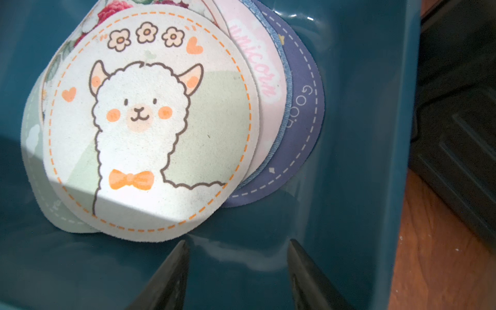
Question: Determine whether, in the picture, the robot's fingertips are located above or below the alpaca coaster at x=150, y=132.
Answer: below

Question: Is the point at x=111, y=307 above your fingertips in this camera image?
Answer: no

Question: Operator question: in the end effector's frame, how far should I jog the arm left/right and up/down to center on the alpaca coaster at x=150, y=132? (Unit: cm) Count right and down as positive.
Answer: -7.0, -4.1

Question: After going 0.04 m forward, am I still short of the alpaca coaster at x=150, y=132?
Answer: yes

